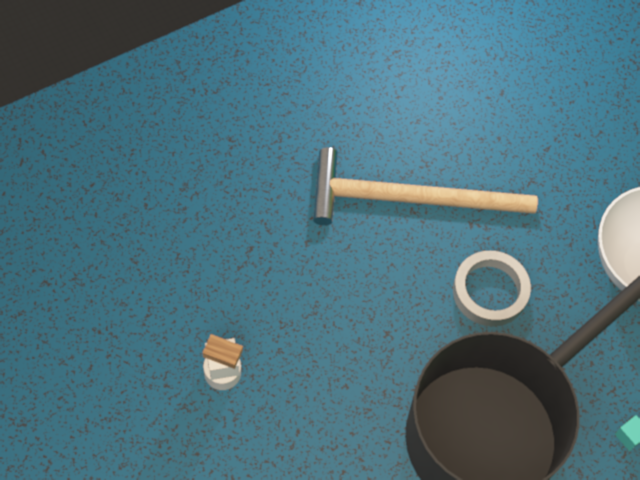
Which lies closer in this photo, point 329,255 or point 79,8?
point 329,255

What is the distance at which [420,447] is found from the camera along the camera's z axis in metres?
1.423

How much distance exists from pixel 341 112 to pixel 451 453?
0.526 metres

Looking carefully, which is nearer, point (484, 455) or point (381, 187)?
point (484, 455)

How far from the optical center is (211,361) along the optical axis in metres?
1.488

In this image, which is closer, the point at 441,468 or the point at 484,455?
the point at 441,468

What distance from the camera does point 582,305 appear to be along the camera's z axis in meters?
1.616

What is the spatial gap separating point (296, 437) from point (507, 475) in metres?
0.271

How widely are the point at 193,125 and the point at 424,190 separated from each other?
34.6cm

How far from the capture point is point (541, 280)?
163.0 cm

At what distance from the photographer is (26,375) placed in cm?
153.5

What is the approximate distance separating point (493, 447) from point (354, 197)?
39.5 centimetres

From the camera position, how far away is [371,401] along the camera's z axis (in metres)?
1.541

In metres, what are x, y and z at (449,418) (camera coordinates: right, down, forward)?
(0.167, 0.230, 1.532)

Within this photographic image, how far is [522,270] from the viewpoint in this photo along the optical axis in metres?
1.609

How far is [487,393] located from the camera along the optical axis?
5.084ft

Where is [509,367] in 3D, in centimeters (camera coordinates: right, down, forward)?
(24.5, 16.5, 154.2)
